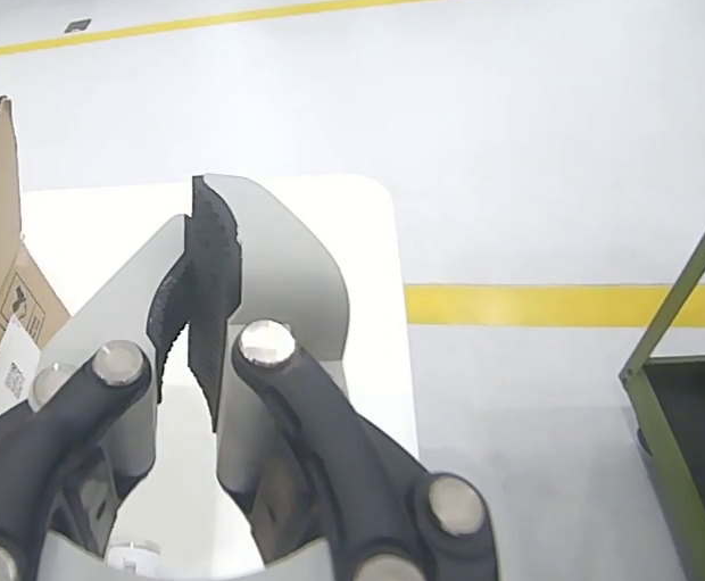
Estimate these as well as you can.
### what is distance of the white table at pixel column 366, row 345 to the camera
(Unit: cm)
46.1cm.

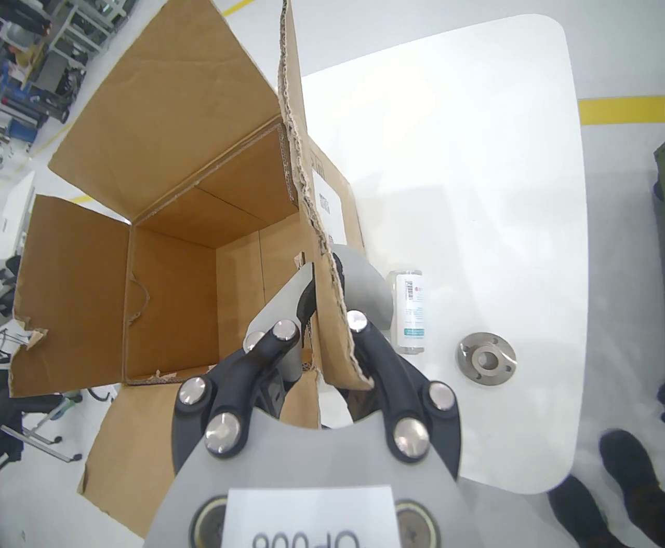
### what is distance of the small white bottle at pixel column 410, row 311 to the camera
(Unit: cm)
28.1cm.

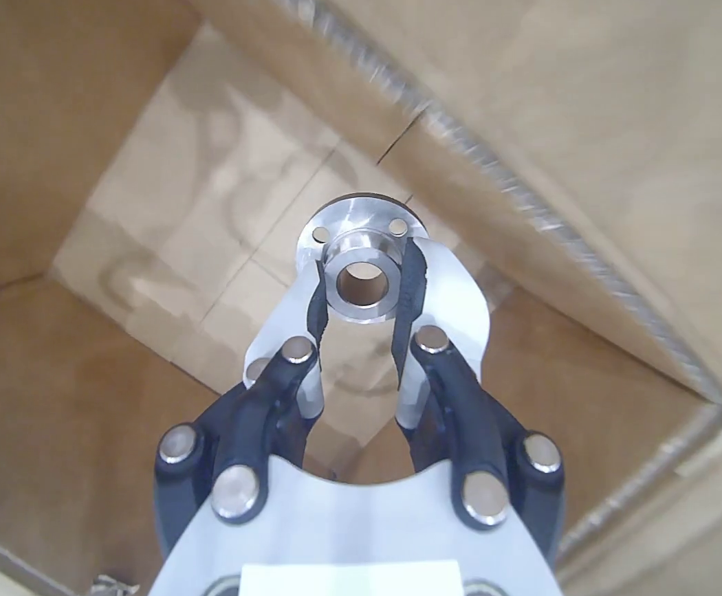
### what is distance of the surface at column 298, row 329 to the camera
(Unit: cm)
9.7cm.

